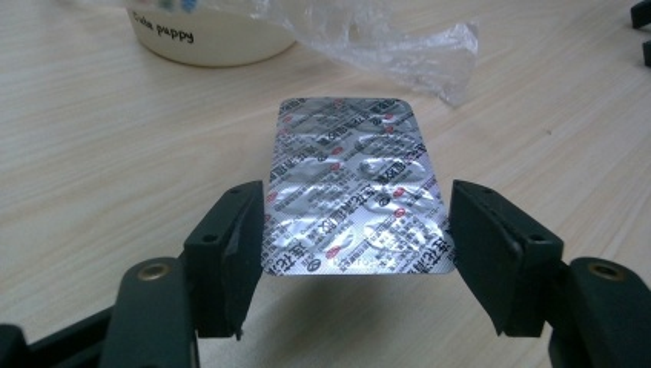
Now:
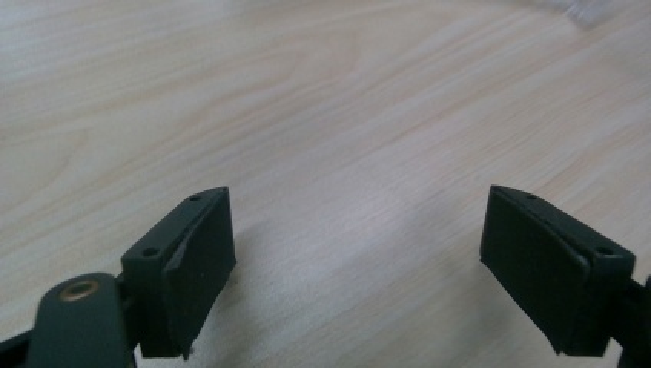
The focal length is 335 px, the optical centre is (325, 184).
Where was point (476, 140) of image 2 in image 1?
hidden
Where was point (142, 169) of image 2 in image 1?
[28, 280]
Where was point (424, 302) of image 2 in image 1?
out of view
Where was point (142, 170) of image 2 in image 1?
[27, 281]
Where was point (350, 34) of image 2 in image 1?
[241, 136]
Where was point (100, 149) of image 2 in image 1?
out of view
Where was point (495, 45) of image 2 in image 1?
hidden
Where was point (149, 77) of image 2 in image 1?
[49, 188]
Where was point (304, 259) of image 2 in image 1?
hidden
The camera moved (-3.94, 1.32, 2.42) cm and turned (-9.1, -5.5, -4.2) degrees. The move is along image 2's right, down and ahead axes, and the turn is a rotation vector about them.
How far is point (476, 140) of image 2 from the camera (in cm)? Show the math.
Same point in image 1: hidden, so can't triangulate
Estimated depth: about 13.7 cm
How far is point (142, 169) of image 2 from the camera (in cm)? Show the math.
Same point in image 1: (28, 280)
Lens distortion: small
Corrected for the turn = (28, 280) rotated by (9.1, 5.5, 4.2) degrees = (84, 201)
Disparity in x = 84 - 142 = -58 px
Pixels from centre = 84 - 325 = -241 px
Depth = (focal length * move right - pixels from centre * move ahead) / disparity = (335 * (-3.94) - (-241) * 2.42) / (-58) = (-1319.9 - (-583.22)) / (-58) = -736.68 / (-58) = 12.7 cm
